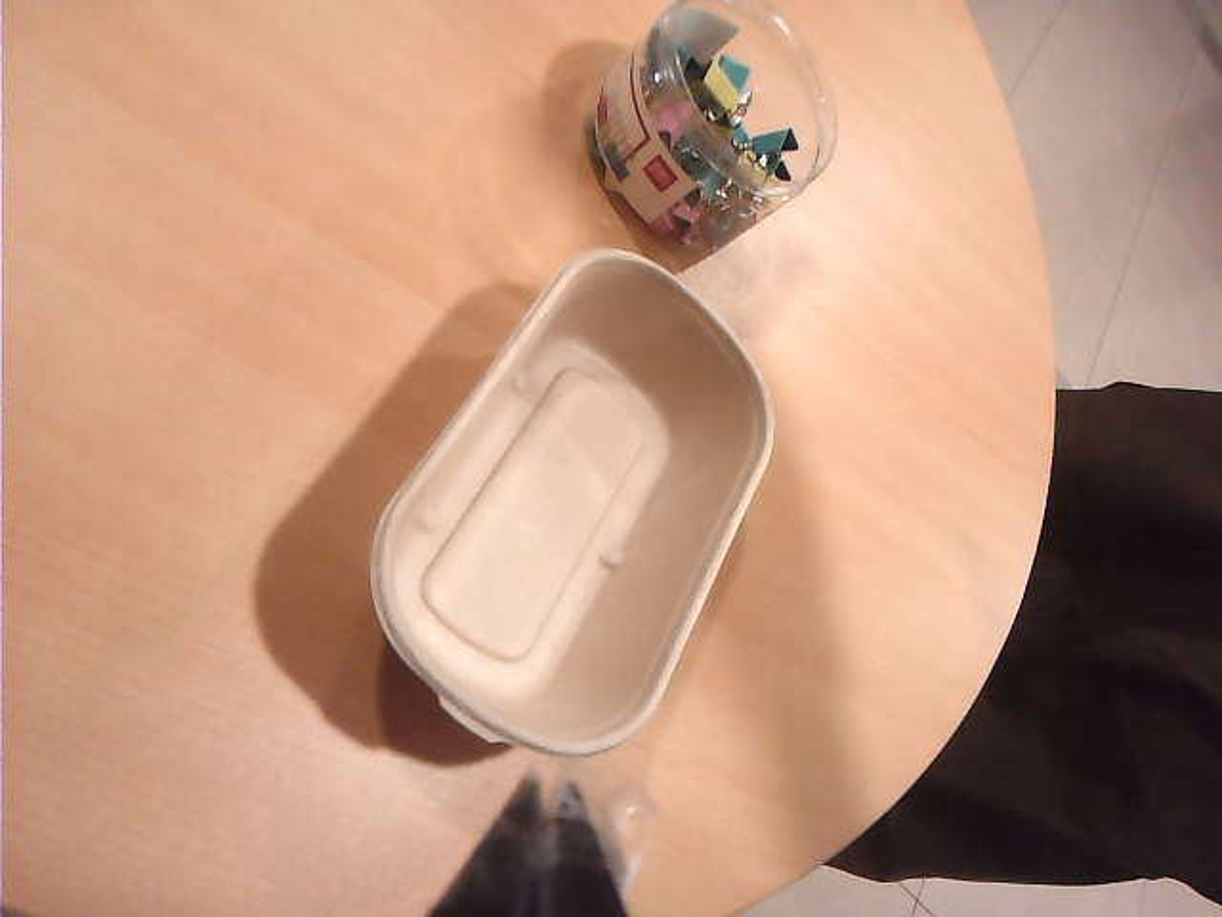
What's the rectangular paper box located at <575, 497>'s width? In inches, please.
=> 4.3 in, roughly.
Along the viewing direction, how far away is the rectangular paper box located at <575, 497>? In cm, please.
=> Estimated at 35.0 cm.
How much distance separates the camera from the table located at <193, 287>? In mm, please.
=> 291 mm from the camera.
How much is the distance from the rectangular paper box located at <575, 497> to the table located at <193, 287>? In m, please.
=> Around 0.155 m.
